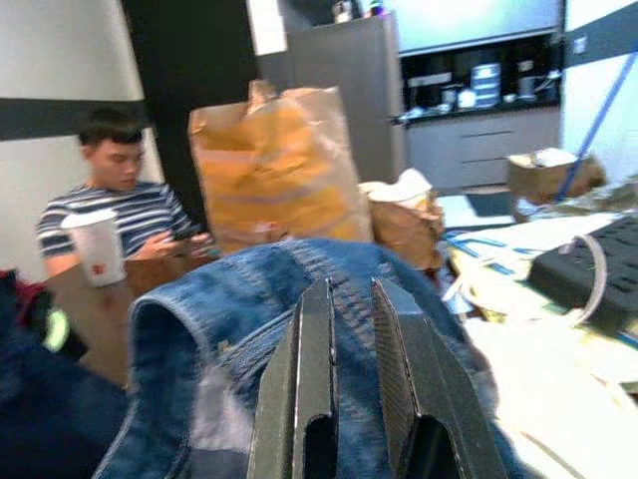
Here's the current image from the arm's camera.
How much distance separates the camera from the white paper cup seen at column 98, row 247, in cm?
67.2 cm
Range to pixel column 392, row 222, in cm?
51.0 cm
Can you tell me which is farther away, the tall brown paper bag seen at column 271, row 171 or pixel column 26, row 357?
the tall brown paper bag seen at column 271, row 171
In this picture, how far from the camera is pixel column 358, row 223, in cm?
44.7 cm
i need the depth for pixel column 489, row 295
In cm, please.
39.9 cm
